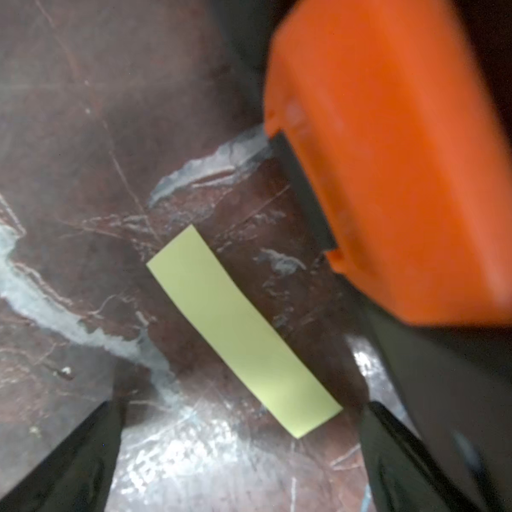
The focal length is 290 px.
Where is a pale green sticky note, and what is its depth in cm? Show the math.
Location: (193, 278)
Edge pixels: (167, 244), (315, 426)
Span in the image = √((315 − 167)² + (426 − 244)²) = 235 px
Real span ≈ 7.6 cm
Distance = focal length × real span / span in the image = 290 × 7.6 / 235 = 9.4 cm
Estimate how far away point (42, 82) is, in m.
0.09
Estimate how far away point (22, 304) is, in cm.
9.4
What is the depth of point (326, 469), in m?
0.10
